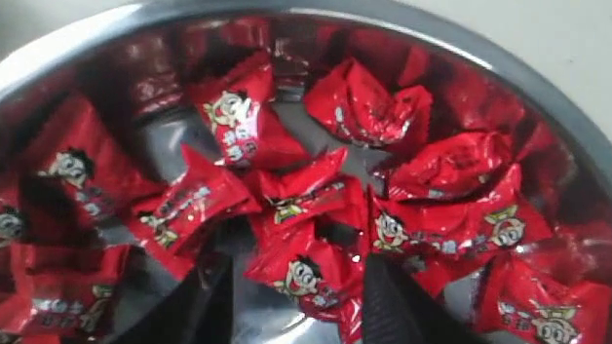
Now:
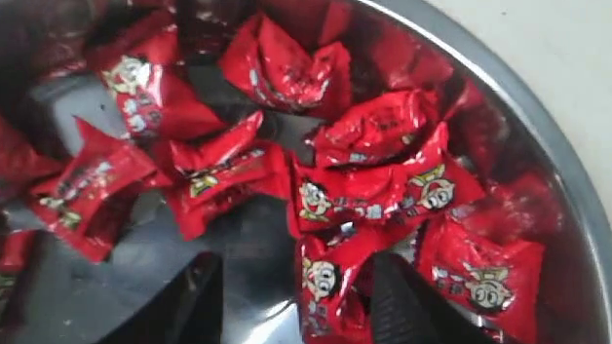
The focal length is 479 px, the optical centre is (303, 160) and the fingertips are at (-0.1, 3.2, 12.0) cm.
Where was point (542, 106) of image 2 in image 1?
out of view
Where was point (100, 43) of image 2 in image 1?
[204, 79]
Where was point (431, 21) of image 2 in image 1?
[507, 67]
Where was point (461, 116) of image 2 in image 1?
[532, 157]
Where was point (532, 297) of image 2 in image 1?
[599, 337]
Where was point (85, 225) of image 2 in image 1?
[179, 244]
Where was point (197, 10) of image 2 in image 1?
[288, 52]
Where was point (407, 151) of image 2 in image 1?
[480, 190]
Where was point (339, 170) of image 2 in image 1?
[413, 204]
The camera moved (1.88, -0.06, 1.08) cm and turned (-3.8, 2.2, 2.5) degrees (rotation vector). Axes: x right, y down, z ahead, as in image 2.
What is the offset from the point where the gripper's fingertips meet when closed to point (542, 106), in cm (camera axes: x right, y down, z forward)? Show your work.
In image 1: out of view, so can't triangulate
Depth ~ 12.7 cm
Right of the camera = (x - centre x) * depth / focal length = (542 - 303) * 12.7 / 479 = 6.3 cm
Down from the camera = (y - centre y) * depth / focal length = (106 - 160) * 12.7 / 479 = -1.4 cm
Offset = (right, down, depth) - fingertips = (6.3, -1.4, 12.7) - (-0.1, 3.2, 12.0) = (6.4, -4.6, 0.7) cm
Between the fingers? no
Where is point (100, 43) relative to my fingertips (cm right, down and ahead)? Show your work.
In image 1: (204, 79)
Lens distortion: small
With the camera's turn undone = (204, 79) rotated by (3.8, -2.2, -2.5) degrees = (179, 50)
Parallax in x = 179 - 100 = 79 px
Pixels from centre = 179 - 303 = -124 px
Depth = (focal length * move right - pixels from centre * move ahead) / parallax = (479 * 1.88 - (-124) * 1.08) / 79 = (900.52 - (-133.92)) / 79 = 1034.44 / 79 = 13.1 cm
Right of the camera = (x - centre x) * depth / focal length = (100 - 303) * 13.1 / 479 = -5.6 cm
Down from the camera = (y - centre y) * depth / focal length = (43 - 160) * 13.1 / 479 = -3.2 cm
Offset = (right, down, depth) - fingertips = (-5.6, -3.2, 13.1) - (-0.1, 3.2, 12.0) = (-5.5, -6.4, 1.1) cm
Between the fingers? no
